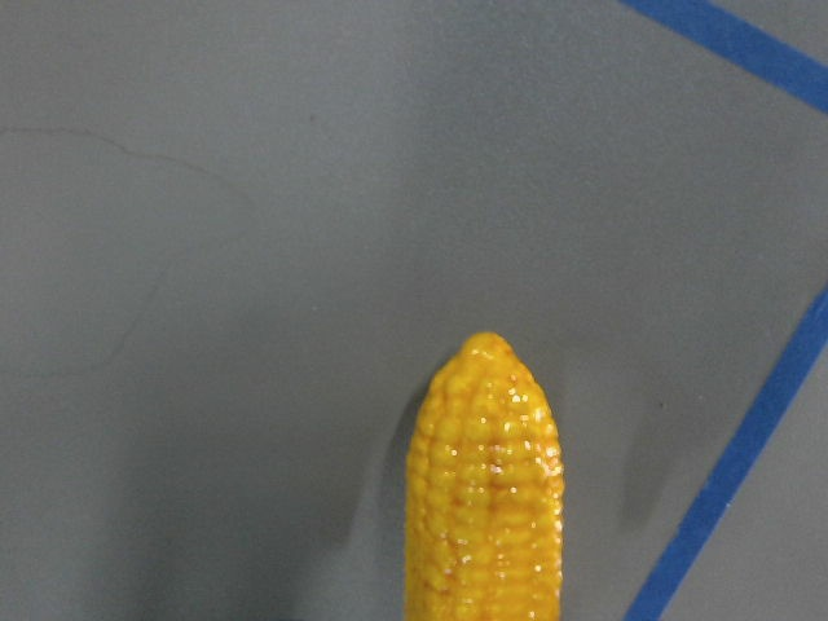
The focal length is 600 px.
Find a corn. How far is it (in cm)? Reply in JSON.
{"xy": [484, 494], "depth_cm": 13.5}
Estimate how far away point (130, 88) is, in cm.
14.8
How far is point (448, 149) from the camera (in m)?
0.15
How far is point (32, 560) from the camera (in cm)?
17.2
